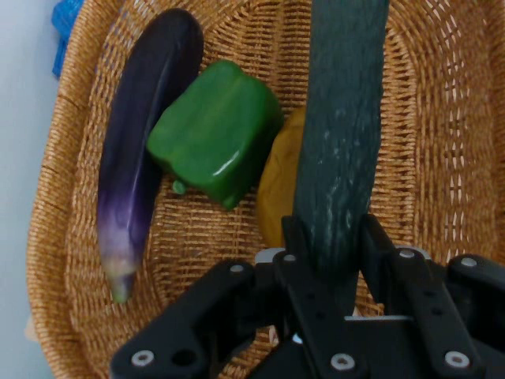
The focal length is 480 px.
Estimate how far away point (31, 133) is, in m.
0.40
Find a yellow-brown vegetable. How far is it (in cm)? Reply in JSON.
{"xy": [276, 191], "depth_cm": 26.1}
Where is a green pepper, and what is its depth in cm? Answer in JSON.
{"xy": [213, 137], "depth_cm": 26.8}
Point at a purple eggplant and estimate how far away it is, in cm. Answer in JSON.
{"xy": [163, 62], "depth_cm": 30.8}
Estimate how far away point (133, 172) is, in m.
0.29
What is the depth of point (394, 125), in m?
0.31
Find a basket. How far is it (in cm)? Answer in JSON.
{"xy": [439, 199], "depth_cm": 29.1}
